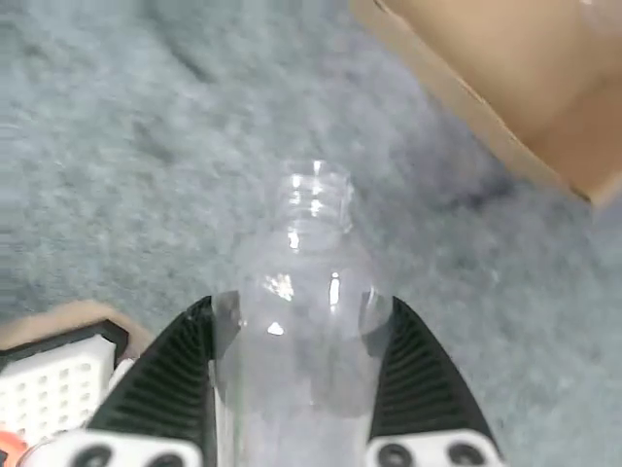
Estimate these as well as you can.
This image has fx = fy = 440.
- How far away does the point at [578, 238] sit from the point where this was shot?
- The camera is separated from the point at [578, 238] by 209 mm.
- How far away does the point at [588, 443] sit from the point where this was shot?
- The camera is separated from the point at [588, 443] by 259 mm.
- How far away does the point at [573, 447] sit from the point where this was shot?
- The camera is separated from the point at [573, 447] by 259 mm.
